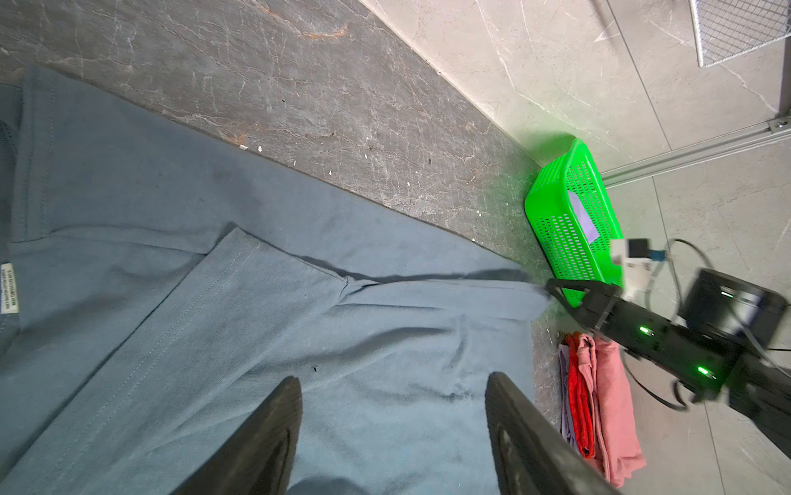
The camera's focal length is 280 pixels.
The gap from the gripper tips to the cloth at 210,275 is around 7.6 inches.
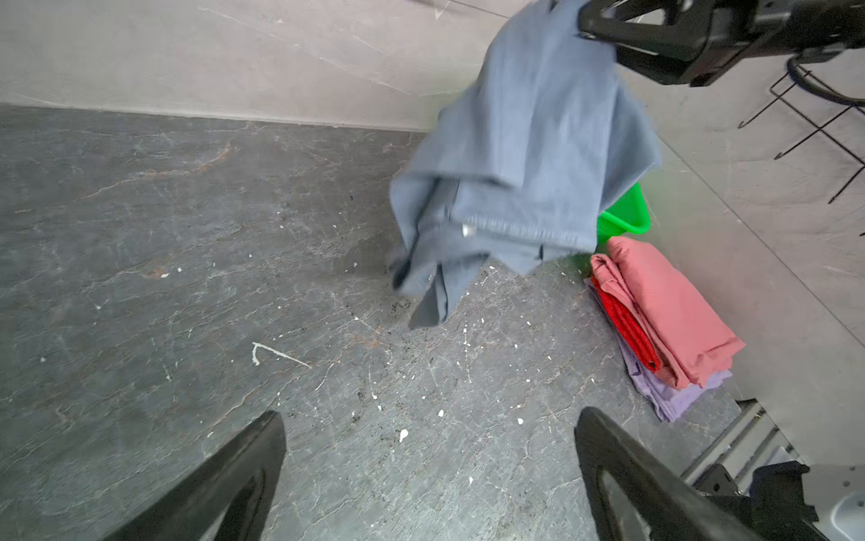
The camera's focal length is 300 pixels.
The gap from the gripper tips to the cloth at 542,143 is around 7.6 inches.
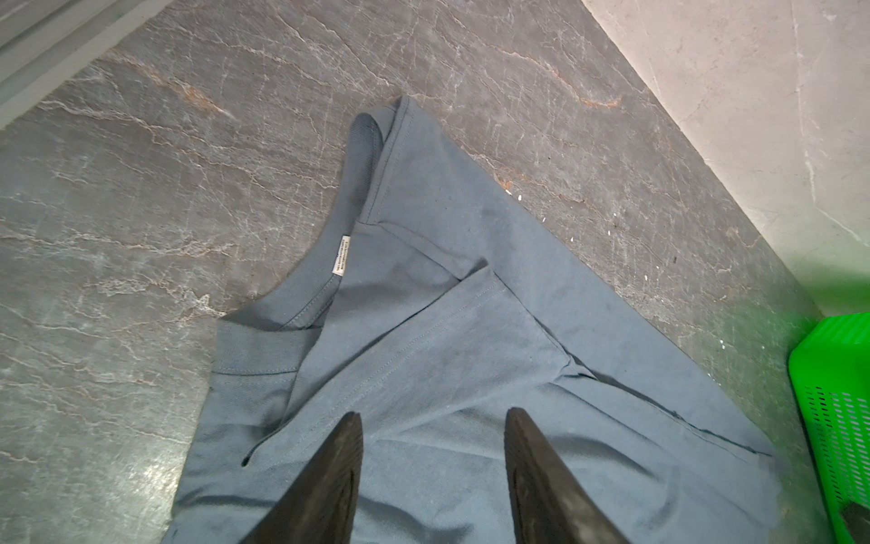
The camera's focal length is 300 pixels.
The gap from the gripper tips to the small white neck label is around 6.1 inches.
